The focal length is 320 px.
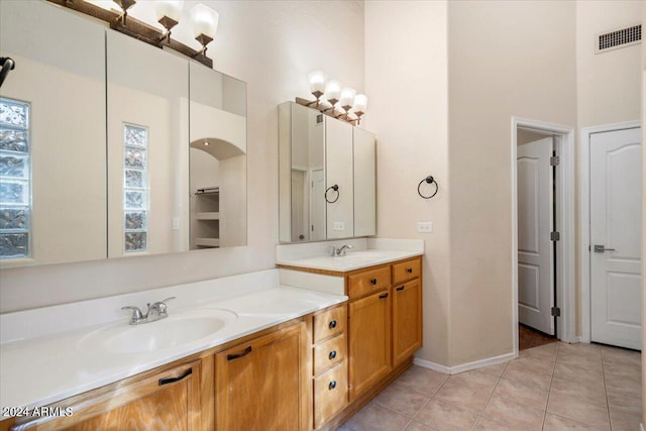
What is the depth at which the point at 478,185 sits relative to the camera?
8.79ft

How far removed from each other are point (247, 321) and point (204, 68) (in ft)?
4.48

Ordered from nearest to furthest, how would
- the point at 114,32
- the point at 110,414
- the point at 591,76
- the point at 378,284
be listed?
the point at 110,414, the point at 114,32, the point at 378,284, the point at 591,76

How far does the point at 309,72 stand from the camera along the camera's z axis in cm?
254

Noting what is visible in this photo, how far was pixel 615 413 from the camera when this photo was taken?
2.03m

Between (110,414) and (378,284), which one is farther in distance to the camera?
(378,284)

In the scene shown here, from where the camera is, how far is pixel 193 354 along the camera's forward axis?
113 centimetres

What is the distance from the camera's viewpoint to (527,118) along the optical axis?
2898 millimetres

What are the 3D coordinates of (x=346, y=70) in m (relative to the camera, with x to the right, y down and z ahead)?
(0.22, -1.35, 2.94)

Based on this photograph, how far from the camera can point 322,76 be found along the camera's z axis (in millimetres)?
2441

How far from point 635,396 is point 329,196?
2580mm

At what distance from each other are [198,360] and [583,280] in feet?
12.0

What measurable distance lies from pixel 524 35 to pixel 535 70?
12.8 inches

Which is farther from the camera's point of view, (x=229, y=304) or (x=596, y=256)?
(x=596, y=256)

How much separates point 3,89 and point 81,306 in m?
0.87

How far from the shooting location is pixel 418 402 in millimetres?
2186

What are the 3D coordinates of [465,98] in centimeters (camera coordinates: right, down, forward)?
(120, -98, 265)

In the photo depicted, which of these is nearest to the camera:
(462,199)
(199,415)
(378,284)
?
(199,415)

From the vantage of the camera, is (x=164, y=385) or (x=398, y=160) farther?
(x=398, y=160)

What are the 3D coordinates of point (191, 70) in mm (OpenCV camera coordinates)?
(-700, -772, 1681)

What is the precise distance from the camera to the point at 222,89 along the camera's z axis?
1.83m

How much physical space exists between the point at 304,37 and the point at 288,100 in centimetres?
58

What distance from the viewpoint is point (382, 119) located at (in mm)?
3008
